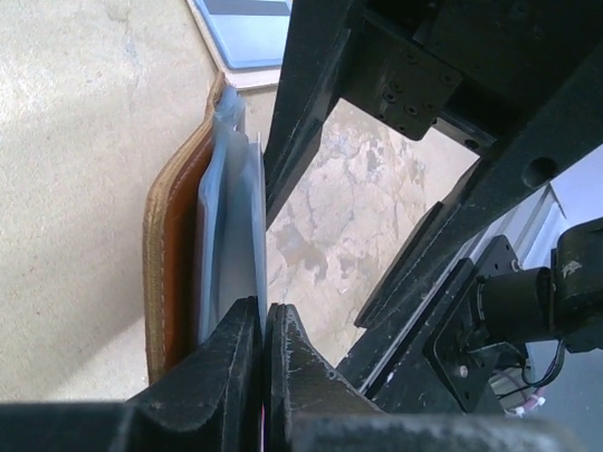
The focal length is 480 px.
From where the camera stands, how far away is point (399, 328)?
14.86 inches

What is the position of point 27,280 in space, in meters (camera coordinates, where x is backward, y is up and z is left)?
(-0.209, -0.024, 0.122)

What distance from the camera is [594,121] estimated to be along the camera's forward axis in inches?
5.01

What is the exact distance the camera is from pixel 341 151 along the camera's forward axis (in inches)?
15.07

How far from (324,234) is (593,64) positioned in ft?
0.78

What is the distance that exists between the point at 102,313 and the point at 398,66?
172 mm

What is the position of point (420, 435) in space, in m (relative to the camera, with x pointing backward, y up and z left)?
(-0.032, -0.014, -0.008)

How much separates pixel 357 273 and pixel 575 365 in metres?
0.36

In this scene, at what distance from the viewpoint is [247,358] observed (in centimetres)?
9.8

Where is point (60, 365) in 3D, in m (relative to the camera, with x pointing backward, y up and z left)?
(-0.209, -0.062, 0.107)

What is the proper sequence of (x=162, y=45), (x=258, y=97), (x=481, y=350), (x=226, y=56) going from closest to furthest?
(x=162, y=45), (x=226, y=56), (x=258, y=97), (x=481, y=350)

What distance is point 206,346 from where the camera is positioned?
0.10m

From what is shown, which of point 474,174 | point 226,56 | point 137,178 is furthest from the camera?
point 226,56

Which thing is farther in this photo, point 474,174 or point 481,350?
point 481,350

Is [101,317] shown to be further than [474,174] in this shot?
Yes

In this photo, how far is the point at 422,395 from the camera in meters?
0.36

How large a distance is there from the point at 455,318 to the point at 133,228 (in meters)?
0.28

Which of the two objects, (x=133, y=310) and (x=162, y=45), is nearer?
(x=133, y=310)

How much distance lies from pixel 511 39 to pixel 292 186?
0.09 meters

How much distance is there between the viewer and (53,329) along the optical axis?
0.692ft

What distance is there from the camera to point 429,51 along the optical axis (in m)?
0.16

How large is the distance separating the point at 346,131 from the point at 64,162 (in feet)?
0.74

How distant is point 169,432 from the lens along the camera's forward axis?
0.04 metres
